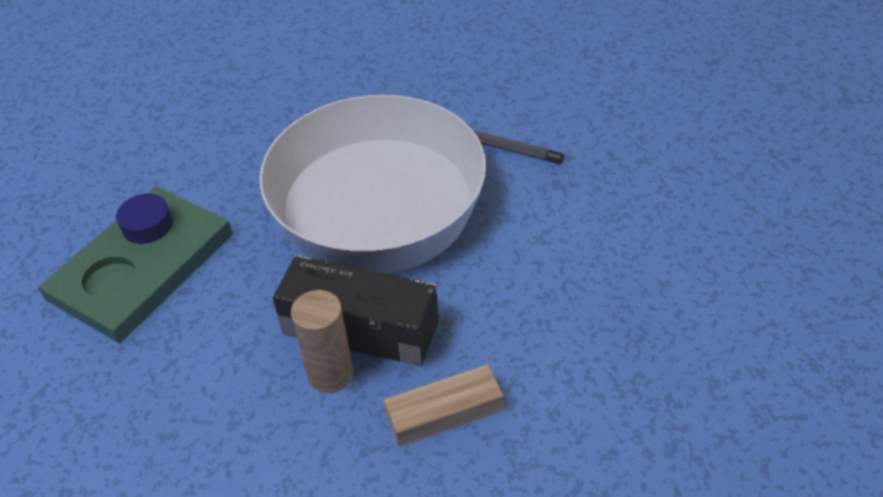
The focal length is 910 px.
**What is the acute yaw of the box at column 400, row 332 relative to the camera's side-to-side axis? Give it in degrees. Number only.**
17

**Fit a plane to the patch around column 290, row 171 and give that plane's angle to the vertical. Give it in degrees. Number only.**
20

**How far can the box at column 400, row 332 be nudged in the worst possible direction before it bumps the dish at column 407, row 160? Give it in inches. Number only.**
0.4

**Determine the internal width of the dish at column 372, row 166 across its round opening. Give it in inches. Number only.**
4.9

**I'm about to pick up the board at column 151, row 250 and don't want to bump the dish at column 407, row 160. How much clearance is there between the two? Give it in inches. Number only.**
1.0

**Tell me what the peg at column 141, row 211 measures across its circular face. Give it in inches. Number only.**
1.1

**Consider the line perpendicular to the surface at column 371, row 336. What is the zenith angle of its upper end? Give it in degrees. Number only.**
90

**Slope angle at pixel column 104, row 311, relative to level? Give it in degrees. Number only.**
0

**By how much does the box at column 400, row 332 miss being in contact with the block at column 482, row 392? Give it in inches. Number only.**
0.7

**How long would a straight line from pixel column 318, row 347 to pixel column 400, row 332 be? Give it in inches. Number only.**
1.7

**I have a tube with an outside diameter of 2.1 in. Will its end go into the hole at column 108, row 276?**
No.

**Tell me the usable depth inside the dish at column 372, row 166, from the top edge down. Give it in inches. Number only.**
1.1

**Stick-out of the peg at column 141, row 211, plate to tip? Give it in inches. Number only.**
0.4

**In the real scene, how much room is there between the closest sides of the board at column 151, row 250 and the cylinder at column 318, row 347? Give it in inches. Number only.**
3.7

